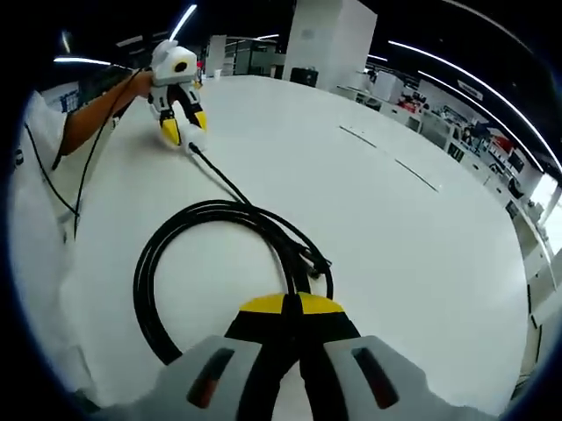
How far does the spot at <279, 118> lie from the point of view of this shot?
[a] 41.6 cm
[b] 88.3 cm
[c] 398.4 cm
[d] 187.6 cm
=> [a]
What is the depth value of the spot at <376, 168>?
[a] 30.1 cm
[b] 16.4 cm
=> [a]
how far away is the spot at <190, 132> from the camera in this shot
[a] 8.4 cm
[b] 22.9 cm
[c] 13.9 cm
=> [b]
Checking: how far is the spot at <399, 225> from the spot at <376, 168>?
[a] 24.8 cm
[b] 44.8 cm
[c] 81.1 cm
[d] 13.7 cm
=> [d]
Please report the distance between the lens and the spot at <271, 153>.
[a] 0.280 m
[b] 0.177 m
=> [a]
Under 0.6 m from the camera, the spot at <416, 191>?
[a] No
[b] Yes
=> [b]
